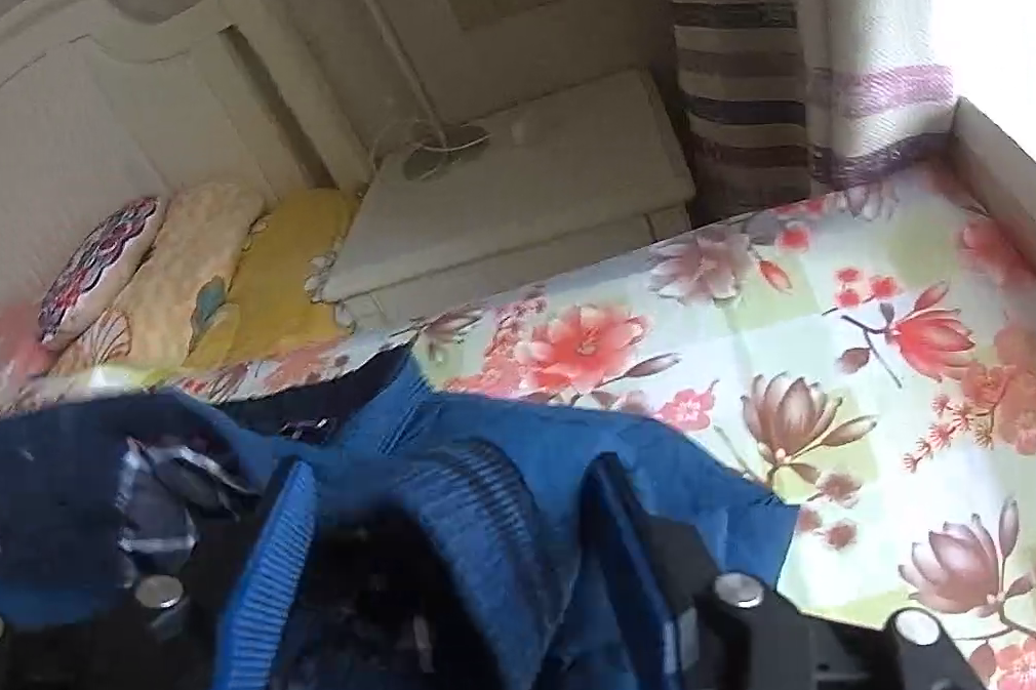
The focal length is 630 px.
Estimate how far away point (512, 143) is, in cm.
92.1
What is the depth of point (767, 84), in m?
0.616
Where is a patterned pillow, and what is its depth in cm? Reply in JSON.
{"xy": [102, 266], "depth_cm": 98.7}
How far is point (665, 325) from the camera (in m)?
0.363
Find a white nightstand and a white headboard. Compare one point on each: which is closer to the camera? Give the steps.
White nightstand: at (581, 177), depth ≈ 79.5 cm
White headboard: at (73, 109), depth ≈ 108.9 cm
Depths: 79.5 < 108.9
Closer to the camera: white nightstand
